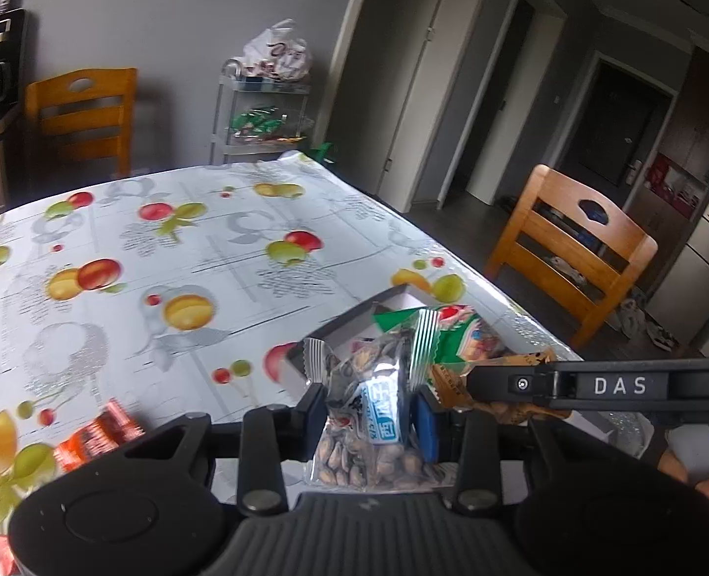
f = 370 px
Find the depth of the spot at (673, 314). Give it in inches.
It's roughly 86.7 in from the lens.
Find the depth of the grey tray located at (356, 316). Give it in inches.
It's roughly 14.2 in from the lens.
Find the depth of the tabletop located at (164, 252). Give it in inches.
It's roughly 16.1 in from the lens.
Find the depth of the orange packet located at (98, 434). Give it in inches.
It's roughly 7.9 in from the lens.
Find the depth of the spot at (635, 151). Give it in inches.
It's roughly 107.0 in from the lens.
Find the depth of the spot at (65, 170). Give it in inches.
It's roughly 36.9 in from the lens.
